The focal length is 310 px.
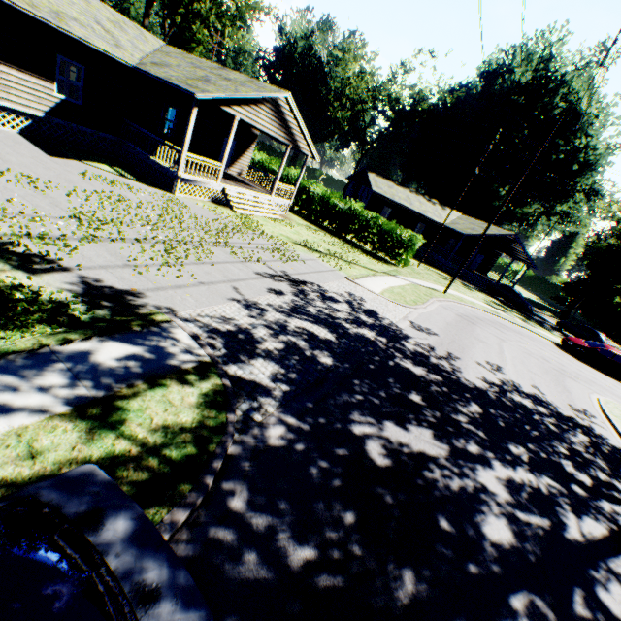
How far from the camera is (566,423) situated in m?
10.8

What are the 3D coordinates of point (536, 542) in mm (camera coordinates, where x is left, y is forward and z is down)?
(-3900, 5367, 4017)

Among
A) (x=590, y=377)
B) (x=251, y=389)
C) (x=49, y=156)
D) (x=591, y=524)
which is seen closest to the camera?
(x=251, y=389)

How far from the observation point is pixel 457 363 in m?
11.4

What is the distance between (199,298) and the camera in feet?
25.6

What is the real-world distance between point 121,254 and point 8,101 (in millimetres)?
11215

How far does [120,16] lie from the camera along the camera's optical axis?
1762cm

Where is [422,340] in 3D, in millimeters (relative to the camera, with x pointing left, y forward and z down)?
(-4314, 11953, 1139)

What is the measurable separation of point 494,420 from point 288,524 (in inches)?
285

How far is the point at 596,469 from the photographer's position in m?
8.73

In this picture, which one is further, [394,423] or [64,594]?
[394,423]

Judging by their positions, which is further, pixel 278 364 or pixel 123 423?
pixel 278 364

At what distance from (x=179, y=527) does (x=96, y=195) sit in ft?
38.2

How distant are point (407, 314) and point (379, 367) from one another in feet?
20.2

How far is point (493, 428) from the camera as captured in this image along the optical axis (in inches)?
326

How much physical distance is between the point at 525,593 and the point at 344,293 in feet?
32.4

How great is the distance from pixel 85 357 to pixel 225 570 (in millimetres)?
3525

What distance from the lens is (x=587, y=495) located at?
7367 millimetres

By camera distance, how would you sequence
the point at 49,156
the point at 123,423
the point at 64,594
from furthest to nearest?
the point at 49,156 → the point at 123,423 → the point at 64,594

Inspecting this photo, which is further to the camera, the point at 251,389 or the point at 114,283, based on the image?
the point at 114,283

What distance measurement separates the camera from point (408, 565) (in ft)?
13.4

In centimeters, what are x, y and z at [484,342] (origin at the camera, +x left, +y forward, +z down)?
(-881, 1570, 159)

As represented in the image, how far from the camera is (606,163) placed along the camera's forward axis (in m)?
47.7
